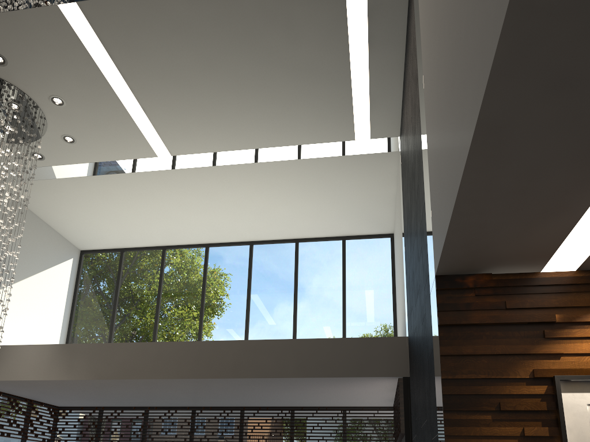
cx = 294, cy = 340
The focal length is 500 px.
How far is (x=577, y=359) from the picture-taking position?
2818 millimetres

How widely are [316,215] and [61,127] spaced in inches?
157

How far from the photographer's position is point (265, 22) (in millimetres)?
4936

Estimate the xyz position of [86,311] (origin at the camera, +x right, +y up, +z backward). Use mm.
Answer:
(-4003, 559, -9522)

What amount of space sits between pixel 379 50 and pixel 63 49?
3.37 m

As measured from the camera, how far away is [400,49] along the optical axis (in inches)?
205

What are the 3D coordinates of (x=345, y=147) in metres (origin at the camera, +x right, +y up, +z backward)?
(0.68, 2.61, -6.72)

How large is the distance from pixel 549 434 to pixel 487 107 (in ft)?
5.91

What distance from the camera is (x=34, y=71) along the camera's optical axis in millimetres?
5593

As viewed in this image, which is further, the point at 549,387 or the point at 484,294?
the point at 484,294

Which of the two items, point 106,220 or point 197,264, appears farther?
point 197,264

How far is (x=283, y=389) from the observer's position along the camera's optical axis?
687 cm

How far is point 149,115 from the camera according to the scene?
6232 mm

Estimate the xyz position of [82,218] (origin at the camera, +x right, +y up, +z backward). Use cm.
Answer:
(-374, 213, -872)

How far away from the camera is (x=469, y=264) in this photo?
9.58ft

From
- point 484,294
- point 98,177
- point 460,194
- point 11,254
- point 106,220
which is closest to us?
point 460,194

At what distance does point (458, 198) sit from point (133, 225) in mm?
7687

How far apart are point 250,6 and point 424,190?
278cm

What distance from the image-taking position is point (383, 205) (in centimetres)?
807

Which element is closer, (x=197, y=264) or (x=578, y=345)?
(x=578, y=345)

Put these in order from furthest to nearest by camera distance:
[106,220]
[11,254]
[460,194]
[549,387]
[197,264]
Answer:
[197,264] → [106,220] → [11,254] → [549,387] → [460,194]

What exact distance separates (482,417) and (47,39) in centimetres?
564

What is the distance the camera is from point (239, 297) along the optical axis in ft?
29.8
